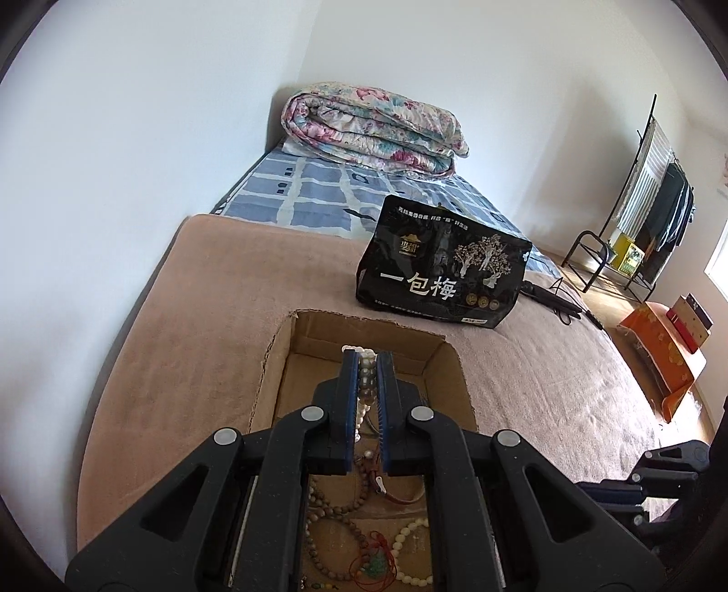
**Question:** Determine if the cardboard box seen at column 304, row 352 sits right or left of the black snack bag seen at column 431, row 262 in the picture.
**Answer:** left

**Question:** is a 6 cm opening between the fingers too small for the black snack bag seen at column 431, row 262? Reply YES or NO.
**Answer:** YES

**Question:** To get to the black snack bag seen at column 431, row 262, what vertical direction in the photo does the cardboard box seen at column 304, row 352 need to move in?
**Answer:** up

